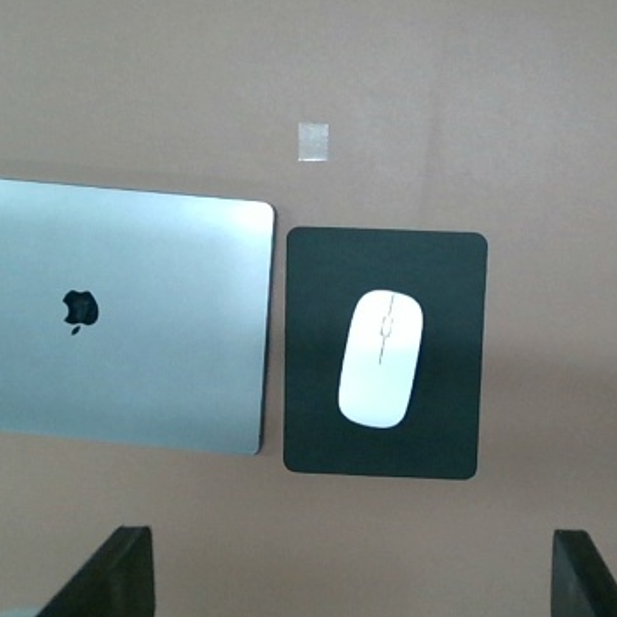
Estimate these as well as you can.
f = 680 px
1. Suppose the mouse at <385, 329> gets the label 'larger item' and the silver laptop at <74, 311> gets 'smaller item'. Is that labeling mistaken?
yes
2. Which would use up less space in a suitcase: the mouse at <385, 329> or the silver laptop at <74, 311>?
the mouse
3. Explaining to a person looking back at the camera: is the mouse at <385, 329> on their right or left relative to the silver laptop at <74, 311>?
left
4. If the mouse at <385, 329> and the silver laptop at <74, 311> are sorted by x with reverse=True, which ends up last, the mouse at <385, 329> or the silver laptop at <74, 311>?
the silver laptop
